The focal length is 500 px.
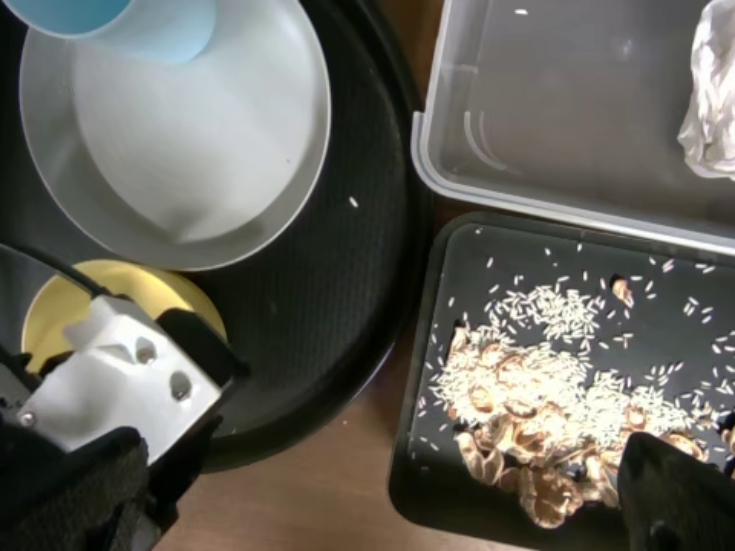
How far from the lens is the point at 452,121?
0.28 m

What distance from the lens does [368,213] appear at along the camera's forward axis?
30.0cm

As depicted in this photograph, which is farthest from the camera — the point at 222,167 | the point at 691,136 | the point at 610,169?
the point at 222,167

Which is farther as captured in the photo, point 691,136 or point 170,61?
point 170,61

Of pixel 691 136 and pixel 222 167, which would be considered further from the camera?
pixel 222 167

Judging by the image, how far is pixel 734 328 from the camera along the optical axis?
283 millimetres

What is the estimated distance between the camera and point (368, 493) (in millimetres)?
336

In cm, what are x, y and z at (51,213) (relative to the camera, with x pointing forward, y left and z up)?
(32.9, 20.8, 4.1)

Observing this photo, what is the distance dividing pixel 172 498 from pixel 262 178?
0.18 meters

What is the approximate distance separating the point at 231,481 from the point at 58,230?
0.21 metres

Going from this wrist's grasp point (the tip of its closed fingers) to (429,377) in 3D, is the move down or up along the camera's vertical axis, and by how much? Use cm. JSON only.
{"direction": "down", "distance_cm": 3.0}

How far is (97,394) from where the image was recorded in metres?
0.19

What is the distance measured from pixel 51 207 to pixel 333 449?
245 millimetres

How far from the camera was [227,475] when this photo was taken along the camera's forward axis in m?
0.35

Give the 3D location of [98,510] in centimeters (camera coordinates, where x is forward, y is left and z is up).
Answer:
(8.1, 4.4, -3.8)

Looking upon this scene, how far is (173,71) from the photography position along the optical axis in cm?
30.0

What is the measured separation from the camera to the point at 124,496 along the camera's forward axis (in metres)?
0.09

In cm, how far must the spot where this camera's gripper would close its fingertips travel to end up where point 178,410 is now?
12.1

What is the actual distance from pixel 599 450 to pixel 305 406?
188 mm

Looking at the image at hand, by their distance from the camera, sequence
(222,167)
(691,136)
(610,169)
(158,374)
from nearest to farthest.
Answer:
(158,374) < (691,136) < (610,169) < (222,167)

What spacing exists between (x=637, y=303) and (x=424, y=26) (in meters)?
0.20

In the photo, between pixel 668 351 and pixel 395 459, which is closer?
pixel 668 351

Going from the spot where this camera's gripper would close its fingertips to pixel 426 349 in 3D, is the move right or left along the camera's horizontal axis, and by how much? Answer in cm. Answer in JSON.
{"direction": "right", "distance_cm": 3.5}

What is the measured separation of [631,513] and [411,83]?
0.24 metres

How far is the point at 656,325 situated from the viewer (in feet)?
0.95

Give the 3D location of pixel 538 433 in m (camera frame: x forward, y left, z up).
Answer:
(0.305, -0.106, -0.098)

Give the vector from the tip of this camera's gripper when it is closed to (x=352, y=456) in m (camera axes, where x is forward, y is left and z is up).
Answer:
(0.238, 0.012, -0.087)
